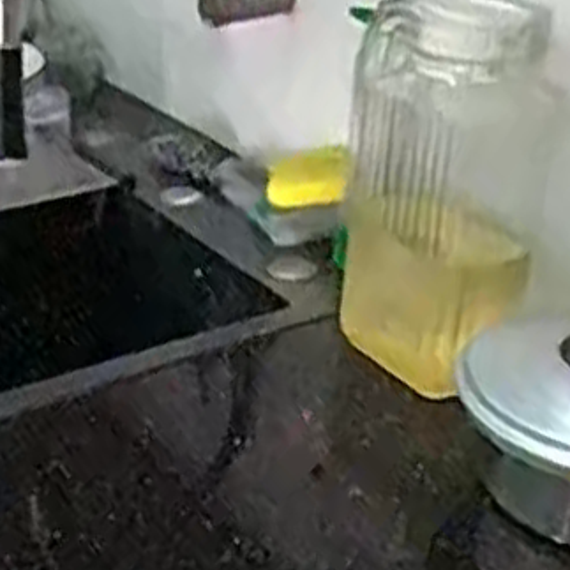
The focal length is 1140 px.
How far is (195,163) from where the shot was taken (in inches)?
43.65

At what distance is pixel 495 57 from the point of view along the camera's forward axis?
0.724 meters

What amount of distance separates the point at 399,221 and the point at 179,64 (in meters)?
0.477

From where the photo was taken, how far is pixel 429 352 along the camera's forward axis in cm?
79.9

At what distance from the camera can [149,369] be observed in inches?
31.98

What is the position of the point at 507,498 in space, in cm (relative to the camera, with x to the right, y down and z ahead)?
(13.3, 12.9, 69.5)

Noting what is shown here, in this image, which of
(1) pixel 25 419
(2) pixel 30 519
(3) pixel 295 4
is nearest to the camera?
(2) pixel 30 519

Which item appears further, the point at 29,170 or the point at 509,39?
the point at 29,170

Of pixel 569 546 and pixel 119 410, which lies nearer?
pixel 569 546

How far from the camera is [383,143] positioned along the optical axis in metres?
0.794

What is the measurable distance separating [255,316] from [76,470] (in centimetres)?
22.9

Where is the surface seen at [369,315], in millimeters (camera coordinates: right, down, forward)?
(60, 22, 824)

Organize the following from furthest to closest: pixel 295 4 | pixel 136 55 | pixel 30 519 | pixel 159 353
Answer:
pixel 136 55 > pixel 295 4 > pixel 159 353 > pixel 30 519

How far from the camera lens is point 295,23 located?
1.053 meters

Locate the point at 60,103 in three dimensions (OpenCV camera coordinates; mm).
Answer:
(-208, -169, 1050)

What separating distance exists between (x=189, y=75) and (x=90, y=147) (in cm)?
13.5

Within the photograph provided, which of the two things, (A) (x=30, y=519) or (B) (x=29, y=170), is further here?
(B) (x=29, y=170)

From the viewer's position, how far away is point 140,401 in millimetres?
774

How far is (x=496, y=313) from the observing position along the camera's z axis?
0.782 metres

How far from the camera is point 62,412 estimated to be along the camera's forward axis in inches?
30.20

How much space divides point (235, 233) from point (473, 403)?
1.504 ft

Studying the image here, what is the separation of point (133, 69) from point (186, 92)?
150 mm

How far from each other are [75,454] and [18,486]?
4.8 centimetres
